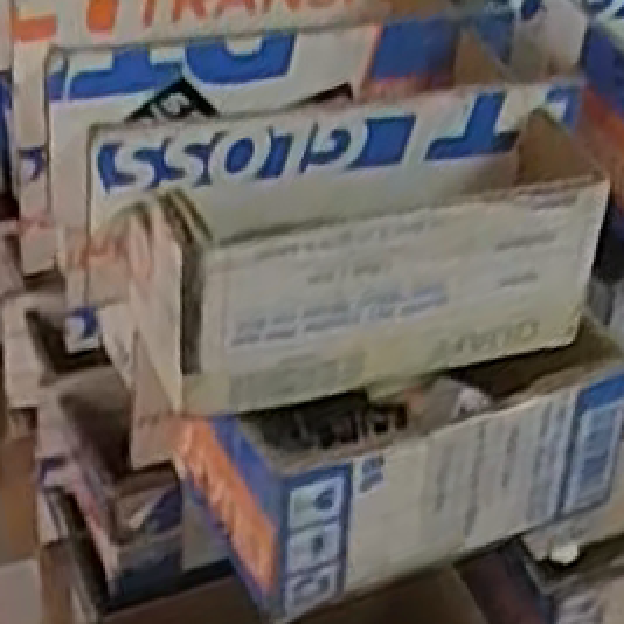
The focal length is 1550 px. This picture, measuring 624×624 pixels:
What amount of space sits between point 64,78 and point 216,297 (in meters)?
0.123

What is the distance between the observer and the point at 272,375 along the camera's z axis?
1.706 ft

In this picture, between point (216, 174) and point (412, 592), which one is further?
point (412, 592)

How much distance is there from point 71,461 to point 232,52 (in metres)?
0.227

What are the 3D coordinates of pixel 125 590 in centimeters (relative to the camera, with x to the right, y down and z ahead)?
(-8.0, 12.0, 67.5)

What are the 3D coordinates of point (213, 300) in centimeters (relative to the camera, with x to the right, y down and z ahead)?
(-3.1, -0.4, 48.9)

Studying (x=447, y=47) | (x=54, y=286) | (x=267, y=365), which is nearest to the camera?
(x=267, y=365)

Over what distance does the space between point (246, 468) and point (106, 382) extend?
0.144 metres

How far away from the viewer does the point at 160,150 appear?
52.3cm

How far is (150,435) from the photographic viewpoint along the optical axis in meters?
0.611

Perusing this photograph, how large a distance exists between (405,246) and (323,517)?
3.98 inches

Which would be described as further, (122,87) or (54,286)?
(54,286)

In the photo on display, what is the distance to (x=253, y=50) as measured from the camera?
22.70 inches

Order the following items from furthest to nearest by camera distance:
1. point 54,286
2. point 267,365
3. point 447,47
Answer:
point 54,286 > point 447,47 > point 267,365

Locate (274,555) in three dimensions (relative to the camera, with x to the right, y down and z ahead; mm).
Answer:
(-13, 84, 542)

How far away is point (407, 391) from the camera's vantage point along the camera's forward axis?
0.640 m

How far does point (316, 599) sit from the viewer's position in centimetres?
56.3

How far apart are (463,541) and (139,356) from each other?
0.462 ft

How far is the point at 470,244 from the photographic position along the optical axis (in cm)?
51.9

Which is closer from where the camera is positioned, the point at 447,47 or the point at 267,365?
the point at 267,365

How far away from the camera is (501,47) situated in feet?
2.002

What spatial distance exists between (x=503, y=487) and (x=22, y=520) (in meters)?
0.311

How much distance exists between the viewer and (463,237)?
515 mm
